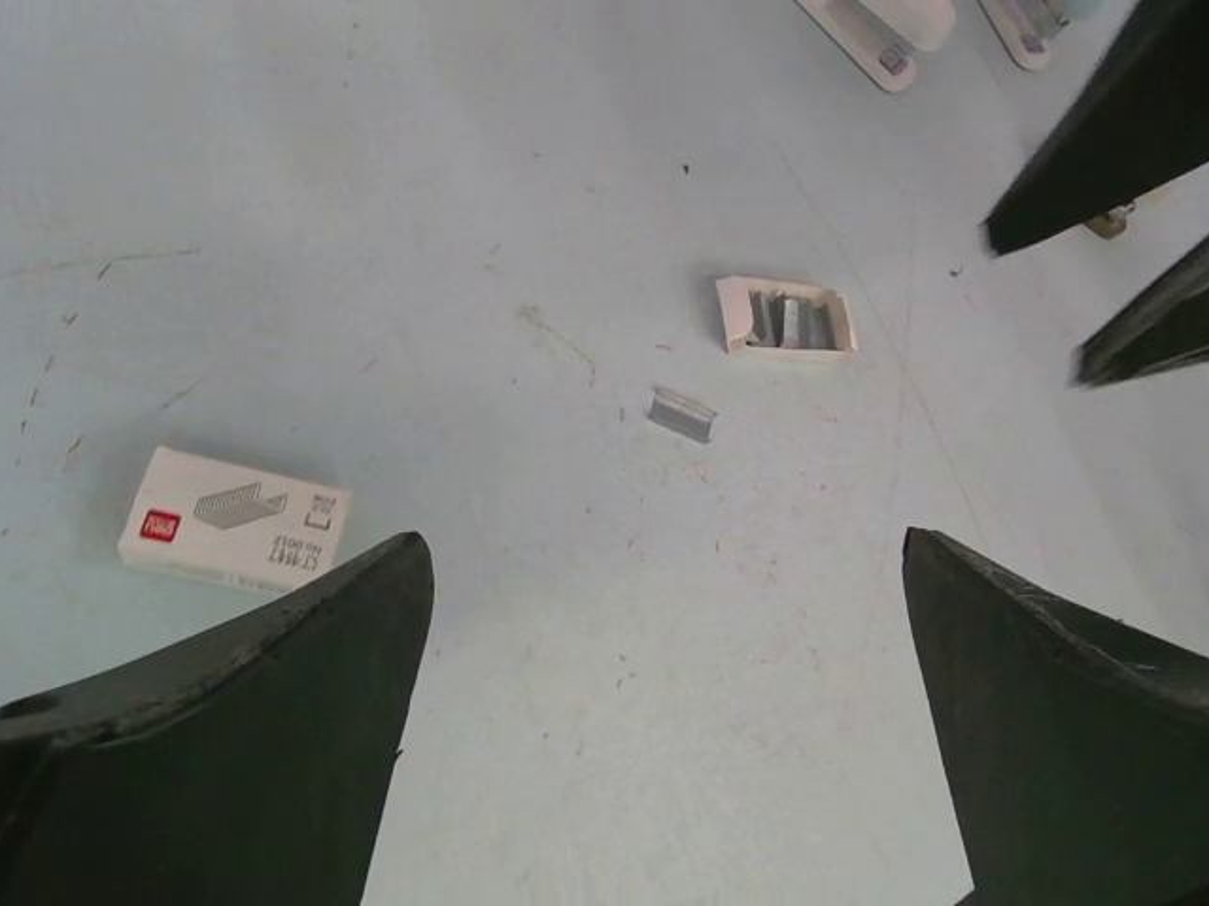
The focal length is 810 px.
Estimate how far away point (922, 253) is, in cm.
42.2
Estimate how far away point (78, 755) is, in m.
0.06
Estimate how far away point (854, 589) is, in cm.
33.5
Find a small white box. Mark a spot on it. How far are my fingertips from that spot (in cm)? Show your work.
Where the fingertips would meet: at (666, 552), depth ≈ 14.9 cm
Small white box: at (233, 527), depth ≈ 23.1 cm
Forward = object depth − fingertip depth = 23.1 − 14.9 = 8.2 cm
Right of the fingertips ≈ -12.5 cm
Down from the fingertips ≈ 0.3 cm
Total distance = √(forward² + right² + down²) = √(8.2² + (-12.5)² + 0.3²) = 15.0 cm
